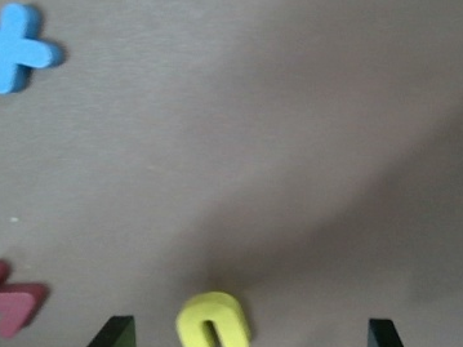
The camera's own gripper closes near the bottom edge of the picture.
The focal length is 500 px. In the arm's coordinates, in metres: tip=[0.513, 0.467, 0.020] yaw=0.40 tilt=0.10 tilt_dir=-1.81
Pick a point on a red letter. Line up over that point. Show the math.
Red letter: at (3, 299)
Going straight down, the gripper lands at: (263, 300)
Gap right in the picture ≈ -0.098 m
Gap up in the picture ≈ 0.001 m
Picture right, in the arm's axes = (cos(yaw), sin(yaw)) = (cos(0.40), sin(0.40)) = (0.921, 0.389)
Picture up, in the arm's axes = (-sin(yaw), cos(yaw)) = (-0.389, 0.921)
Move = gap right × picture right + gap up × picture up = -0.098 × (0.921, 0.389) + 0.001 × (-0.389, 0.921) = (-0.091, -0.037) m
New position = tip + move = (0.513, 0.467) + (-0.091, -0.037) = (0.422, 0.430) m
Length of the move = √((-0.091)² + (-0.037)²) = 0.098 m
Already lined up (within 0.02 m)? 0.098 ≥ 0.02, so no
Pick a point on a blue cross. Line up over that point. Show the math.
Blue cross: at (12, 48)
Going straight down, the gripper lands at: (263, 300)
Gap right in the picture ≈ -0.082 m
Gap up in the picture ≈ 0.094 m
Picture right, in the arm's axes = (cos(yaw), sin(yaw)) = (cos(0.40), sin(0.40)) = (0.921, 0.389)
Picture up, in the arm's axes = (-sin(yaw), cos(yaw)) = (-0.389, 0.921)
Move = gap right × picture right + gap up × picture up = -0.082 × (0.921, 0.389) + 0.094 × (-0.389, 0.921) = (-0.112, 0.055) m
New position = tip + move = (0.513, 0.467) + (-0.112, 0.055) = (0.401, 0.522) m
Length of the move = √((-0.112)² + 0.055²) = 0.125 m
Already lined up (within 0.02 m)? 0.125 ≥ 0.02, so no
